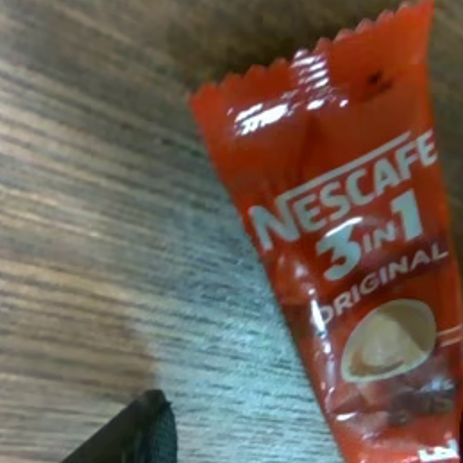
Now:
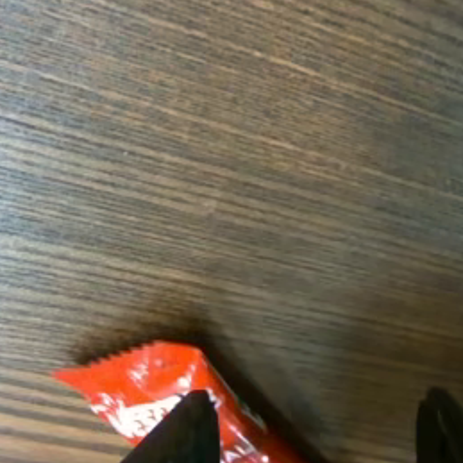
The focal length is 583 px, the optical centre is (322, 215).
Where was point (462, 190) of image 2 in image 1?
out of view
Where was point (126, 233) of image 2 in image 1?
[127, 250]
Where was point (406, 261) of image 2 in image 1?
hidden
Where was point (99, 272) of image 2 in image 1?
[75, 303]
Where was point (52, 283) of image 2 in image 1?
[2, 318]
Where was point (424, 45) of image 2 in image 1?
out of view
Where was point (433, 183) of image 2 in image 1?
out of view
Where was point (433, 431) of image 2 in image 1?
on the gripper
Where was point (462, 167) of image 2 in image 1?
out of view
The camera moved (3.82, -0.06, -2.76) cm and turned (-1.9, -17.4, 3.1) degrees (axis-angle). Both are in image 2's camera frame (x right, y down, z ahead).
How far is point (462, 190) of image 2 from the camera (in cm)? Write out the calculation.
In image 1: out of view, so can't triangulate
Depth ≈ 12.3 cm
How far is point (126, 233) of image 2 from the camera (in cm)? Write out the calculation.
In image 1: (127, 250)
Lens distortion: small
Corrected for the turn = (127, 250) rotated by (1.9, 17.4, -3.1) degrees = (312, 234)
Shift in x = 312 - 126 = 186 px
Pixels from centre = 312 - 322 = -10 px
Depth = (focal length · move right - pixels from centre · move ahead) / shift = (583 · 3.82 - (-10) · (-2.76)) / 186 = (2227.06 - 27.6) / 186 = 2199.46 / 186 = 11.8 cm
